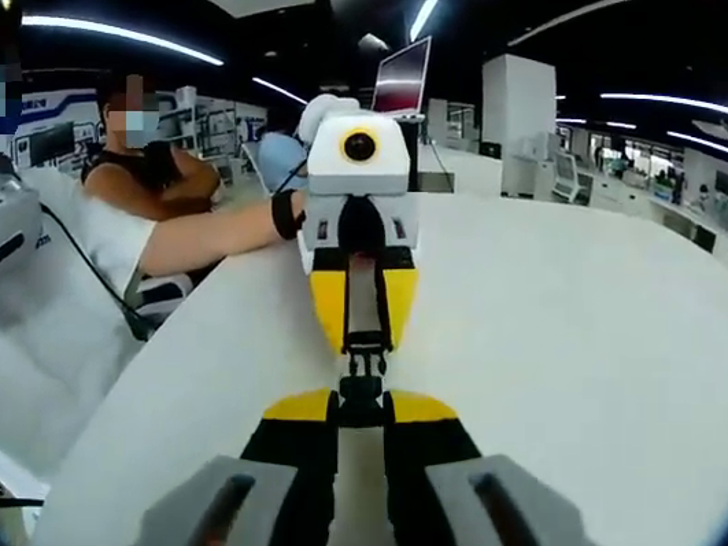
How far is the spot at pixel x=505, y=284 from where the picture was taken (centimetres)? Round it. 26 cm
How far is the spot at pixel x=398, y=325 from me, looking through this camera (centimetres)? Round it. 16 cm
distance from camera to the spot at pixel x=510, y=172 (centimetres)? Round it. 413 cm
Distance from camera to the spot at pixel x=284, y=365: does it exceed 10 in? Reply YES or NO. NO
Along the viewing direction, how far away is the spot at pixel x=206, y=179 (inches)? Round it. 33 in
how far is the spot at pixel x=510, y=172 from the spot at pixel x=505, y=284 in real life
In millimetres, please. 4779 mm
